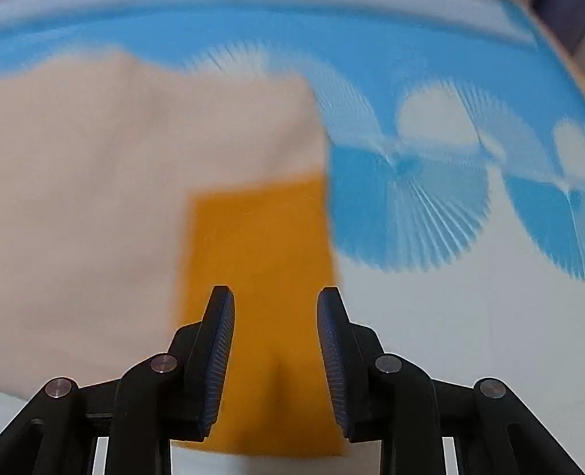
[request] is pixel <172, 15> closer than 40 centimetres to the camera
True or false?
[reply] False.
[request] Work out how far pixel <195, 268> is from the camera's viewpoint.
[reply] Maybe 29.2 centimetres.
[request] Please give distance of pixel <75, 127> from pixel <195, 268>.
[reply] About 23.8 centimetres.
